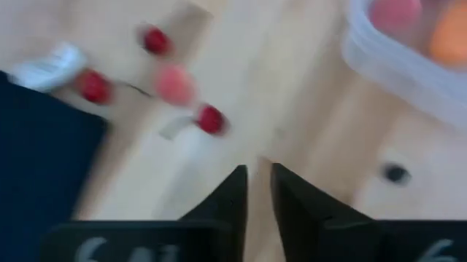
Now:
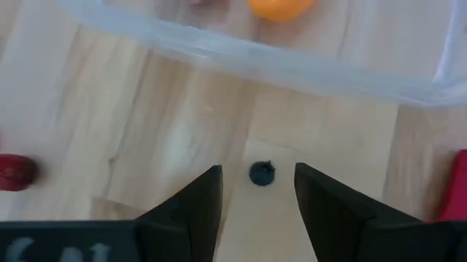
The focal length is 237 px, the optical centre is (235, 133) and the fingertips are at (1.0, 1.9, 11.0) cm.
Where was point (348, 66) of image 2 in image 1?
out of view
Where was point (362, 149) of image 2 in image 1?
out of view
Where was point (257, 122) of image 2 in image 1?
[396, 136]
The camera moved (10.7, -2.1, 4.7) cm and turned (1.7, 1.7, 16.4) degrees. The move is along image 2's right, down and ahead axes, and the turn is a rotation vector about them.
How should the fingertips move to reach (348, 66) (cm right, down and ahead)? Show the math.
Same point in image 1: out of view, so can't triangulate
Estimated depth ≈ 15.1 cm
Right of the camera = (x − centre x) × depth ÷ focal length = (348 − 235) × 15.1 ÷ 237 = 7.2 cm
Down from the camera = (y − centre y) × depth ÷ focal length = (66 − 133) × 15.1 ÷ 237 = -4.3 cm
From the fingertips = (right, down, depth) − fingertips = (7.2, -4.3, 15.1) − (1.0, 1.9, 11.0) = (6.2, -6.2, 4.1) cm
Is that point where the fingertips would close? no
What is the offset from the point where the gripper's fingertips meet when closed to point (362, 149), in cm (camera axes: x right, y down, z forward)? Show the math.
Same point in image 1: out of view, so can't triangulate
Estimated depth ≈ 14.4 cm
Right of the camera = (x − centre x) × depth ÷ focal length = (362 − 235) × 14.4 ÷ 237 = 7.7 cm
Down from the camera = (y − centre y) × depth ÷ focal length = (149 − 133) × 14.4 ÷ 237 = 1.0 cm
From the fingertips = (right, down, depth) − fingertips = (7.7, 1.0, 14.4) − (1.0, 1.9, 11.0) = (6.7, -0.9, 3.4) cm
Is that point where the fingertips would close? no
